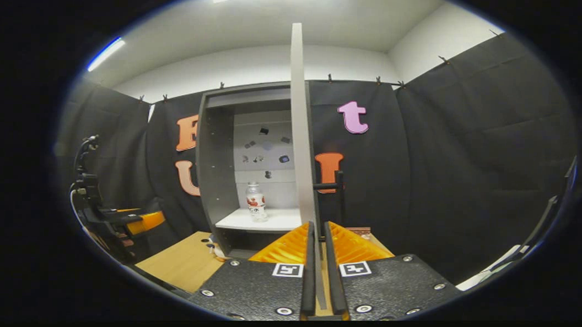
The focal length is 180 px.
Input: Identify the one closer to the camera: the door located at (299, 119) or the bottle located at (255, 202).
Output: Looks like the door.
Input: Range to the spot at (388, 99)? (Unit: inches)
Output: Approximately 40.8 inches.
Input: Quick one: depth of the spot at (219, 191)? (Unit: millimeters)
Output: It's about 710 millimeters away.
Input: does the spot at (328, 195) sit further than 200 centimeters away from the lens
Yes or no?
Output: No
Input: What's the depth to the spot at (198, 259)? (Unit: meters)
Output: It's 0.757 meters away.
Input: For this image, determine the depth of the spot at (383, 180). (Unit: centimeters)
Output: Estimated at 99.1 centimeters.
